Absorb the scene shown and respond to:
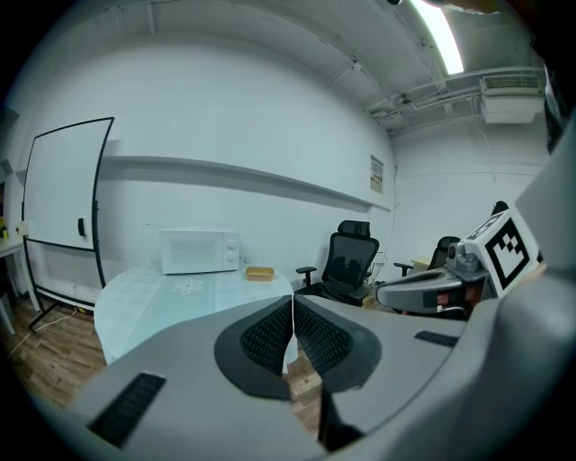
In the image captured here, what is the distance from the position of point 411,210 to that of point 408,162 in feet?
3.070

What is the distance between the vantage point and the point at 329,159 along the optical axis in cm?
135.4

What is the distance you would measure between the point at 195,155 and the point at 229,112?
0.451 metres

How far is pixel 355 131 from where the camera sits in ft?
5.036

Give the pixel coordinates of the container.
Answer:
(258, 273)

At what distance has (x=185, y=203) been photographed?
0.910 meters

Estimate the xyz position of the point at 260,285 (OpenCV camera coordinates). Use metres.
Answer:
(-0.153, 0.301, 0.685)

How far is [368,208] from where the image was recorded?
199.5 centimetres

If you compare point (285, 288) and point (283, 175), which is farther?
point (283, 175)

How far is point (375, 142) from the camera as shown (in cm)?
180.0

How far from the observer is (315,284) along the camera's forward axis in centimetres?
131.6

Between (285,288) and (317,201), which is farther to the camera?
(317,201)

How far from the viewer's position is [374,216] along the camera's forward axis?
79.38 inches

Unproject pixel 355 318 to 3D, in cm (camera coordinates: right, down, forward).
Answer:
(3.7, 4.9, 6.2)

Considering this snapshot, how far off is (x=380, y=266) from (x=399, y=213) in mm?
1047

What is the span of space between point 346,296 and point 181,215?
4.926 ft

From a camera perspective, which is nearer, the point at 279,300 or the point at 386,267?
the point at 279,300

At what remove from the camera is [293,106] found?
42.68 inches
